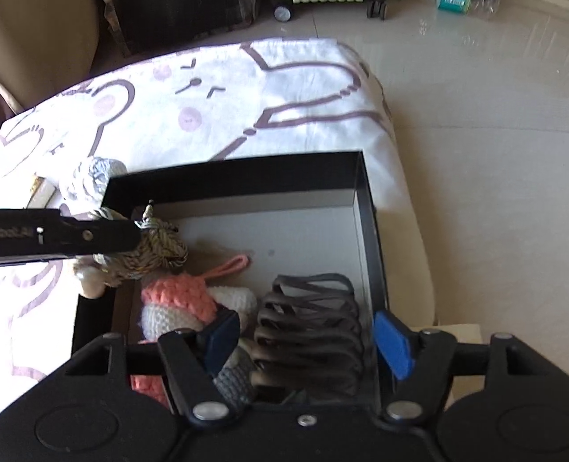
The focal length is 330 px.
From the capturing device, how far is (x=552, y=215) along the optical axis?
0.43 meters

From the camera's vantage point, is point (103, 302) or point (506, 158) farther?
point (506, 158)

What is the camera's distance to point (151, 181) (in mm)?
243

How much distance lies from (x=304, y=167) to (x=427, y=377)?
19.2 cm

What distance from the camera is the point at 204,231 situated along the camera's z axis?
278 mm

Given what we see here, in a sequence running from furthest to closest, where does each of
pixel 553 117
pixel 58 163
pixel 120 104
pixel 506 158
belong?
pixel 553 117, pixel 506 158, pixel 120 104, pixel 58 163

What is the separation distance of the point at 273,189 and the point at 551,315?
1.433ft

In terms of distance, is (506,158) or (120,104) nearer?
(120,104)

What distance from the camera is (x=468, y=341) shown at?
219mm

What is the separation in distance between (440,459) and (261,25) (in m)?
0.99

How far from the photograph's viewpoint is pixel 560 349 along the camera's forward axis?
12.93 inches

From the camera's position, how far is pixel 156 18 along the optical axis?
28.17 inches

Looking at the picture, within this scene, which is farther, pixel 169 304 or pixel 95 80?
pixel 95 80

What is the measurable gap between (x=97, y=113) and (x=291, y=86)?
286 millimetres

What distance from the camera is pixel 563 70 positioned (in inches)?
24.86

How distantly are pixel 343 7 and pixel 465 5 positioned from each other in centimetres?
39.3

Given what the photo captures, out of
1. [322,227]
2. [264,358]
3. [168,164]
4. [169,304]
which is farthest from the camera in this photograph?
[168,164]

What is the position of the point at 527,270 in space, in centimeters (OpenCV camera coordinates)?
(36.0, 5.9, 39.4)

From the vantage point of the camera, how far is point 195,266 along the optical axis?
26.3 cm

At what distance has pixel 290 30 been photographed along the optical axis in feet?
2.55

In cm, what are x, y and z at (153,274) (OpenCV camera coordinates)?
(-9.4, 3.1, 22.2)

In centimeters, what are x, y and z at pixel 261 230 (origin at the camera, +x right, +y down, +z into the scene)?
(-1.9, -0.1, 27.2)

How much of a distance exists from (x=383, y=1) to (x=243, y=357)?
0.94m
